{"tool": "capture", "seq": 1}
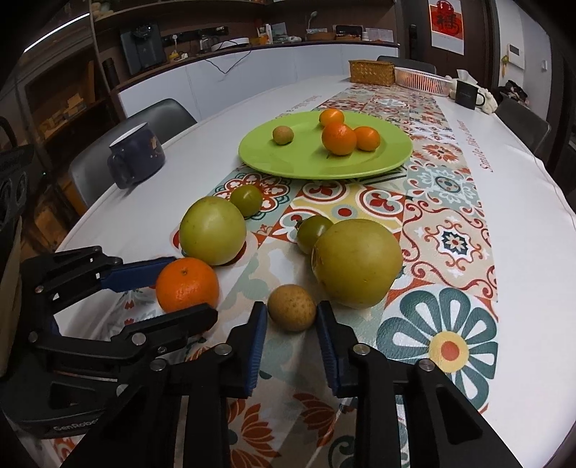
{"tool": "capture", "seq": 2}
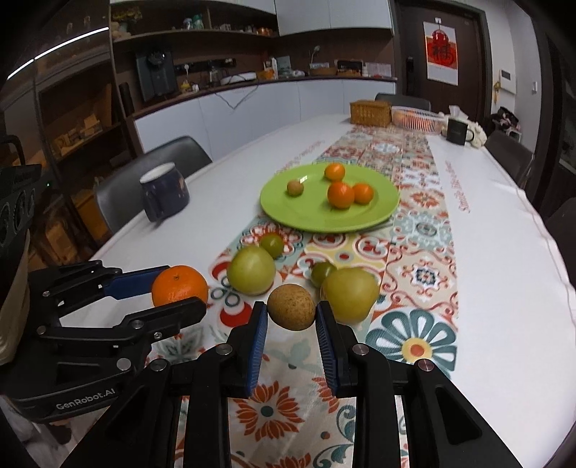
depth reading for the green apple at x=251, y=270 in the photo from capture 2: 19.9cm
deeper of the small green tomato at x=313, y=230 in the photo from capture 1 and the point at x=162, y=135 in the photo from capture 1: the point at x=162, y=135 in the photo from capture 1
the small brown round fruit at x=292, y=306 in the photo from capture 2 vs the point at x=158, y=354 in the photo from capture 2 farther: the point at x=158, y=354 in the photo from capture 2
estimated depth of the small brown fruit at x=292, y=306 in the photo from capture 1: 10.8cm
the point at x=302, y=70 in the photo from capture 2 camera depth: 172.4cm
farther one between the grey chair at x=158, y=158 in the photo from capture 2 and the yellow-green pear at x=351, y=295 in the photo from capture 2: the grey chair
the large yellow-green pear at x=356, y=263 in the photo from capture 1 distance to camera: 9.7cm
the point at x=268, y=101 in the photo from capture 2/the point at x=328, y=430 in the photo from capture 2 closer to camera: the point at x=328, y=430 in the photo from capture 2
